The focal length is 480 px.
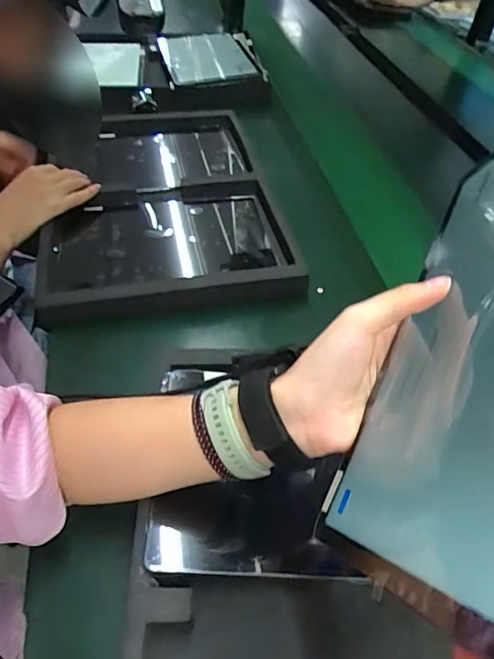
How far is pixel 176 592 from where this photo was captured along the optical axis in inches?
12.35

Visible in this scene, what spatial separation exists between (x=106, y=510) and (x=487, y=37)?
1503 millimetres

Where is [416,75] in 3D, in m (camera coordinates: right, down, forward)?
(0.444, -0.664, 1.248)

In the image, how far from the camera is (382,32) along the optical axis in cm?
130.6

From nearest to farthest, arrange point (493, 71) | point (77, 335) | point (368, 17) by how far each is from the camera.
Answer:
point (77, 335)
point (493, 71)
point (368, 17)

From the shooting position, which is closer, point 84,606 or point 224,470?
point 224,470

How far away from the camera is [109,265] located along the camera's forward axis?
0.553 meters

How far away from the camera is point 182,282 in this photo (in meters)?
0.516

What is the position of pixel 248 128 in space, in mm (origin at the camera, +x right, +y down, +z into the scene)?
(3, -343, 813)

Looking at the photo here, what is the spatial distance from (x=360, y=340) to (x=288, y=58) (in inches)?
47.13

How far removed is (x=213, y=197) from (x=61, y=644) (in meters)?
0.517

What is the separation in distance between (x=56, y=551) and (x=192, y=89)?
770 mm

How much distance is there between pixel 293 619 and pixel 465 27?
1561mm

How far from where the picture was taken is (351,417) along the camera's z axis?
0.271 metres

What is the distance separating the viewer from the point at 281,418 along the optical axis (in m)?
0.269

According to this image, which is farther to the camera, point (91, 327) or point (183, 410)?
point (91, 327)

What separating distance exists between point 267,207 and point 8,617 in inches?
21.37

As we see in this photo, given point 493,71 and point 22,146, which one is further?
point 493,71

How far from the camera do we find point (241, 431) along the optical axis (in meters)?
0.283

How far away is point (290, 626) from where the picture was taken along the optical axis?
0.326 metres

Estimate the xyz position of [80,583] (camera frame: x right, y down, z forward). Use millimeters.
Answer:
(-124, 189, 355)

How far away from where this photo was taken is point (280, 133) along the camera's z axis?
81.3 cm

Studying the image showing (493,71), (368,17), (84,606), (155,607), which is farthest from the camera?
(368,17)
